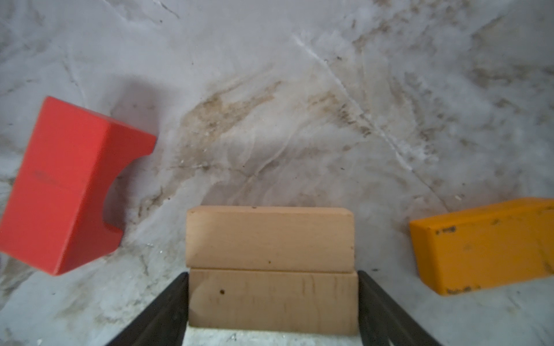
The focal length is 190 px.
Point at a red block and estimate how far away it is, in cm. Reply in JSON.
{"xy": [56, 234], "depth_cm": 7.4}
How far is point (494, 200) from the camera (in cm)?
9.5
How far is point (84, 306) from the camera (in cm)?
10.4
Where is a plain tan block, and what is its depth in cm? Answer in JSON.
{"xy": [235, 299], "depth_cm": 8.6}
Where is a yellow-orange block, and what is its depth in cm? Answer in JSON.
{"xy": [485, 246], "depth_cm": 8.1}
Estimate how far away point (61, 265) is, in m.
0.07
